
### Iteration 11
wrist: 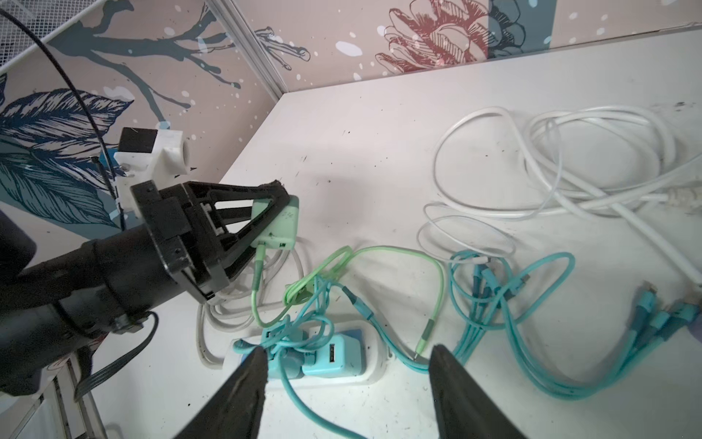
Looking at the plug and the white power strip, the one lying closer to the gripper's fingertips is the plug.

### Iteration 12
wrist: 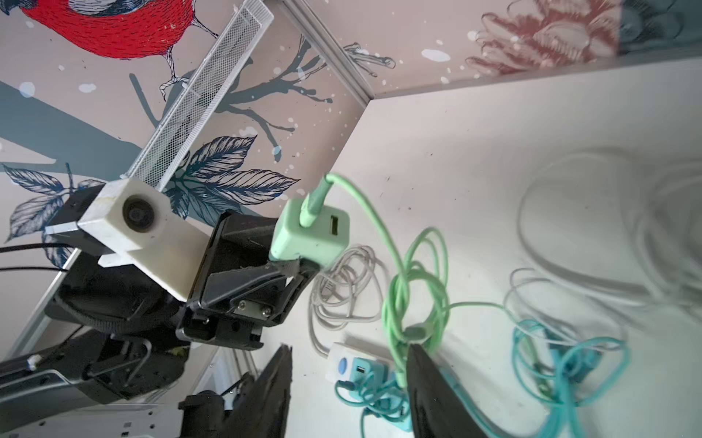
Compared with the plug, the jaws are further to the right in the image.
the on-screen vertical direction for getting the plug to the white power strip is down

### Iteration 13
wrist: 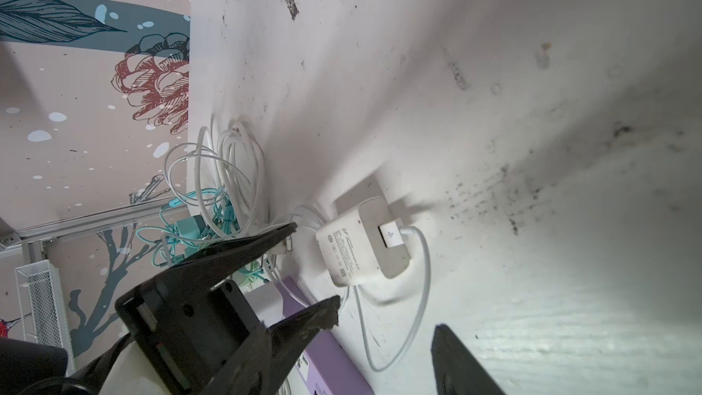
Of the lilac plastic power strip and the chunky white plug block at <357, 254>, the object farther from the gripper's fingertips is the lilac plastic power strip.
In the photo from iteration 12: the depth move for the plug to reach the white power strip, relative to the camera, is farther
